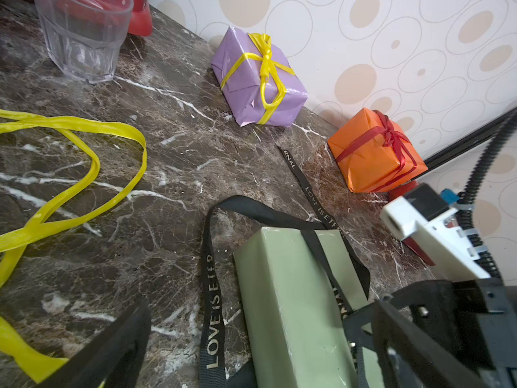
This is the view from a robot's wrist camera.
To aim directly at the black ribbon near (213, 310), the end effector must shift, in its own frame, down.
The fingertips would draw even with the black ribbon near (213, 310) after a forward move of 0.09 meters.
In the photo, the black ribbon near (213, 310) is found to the left of the gripper.
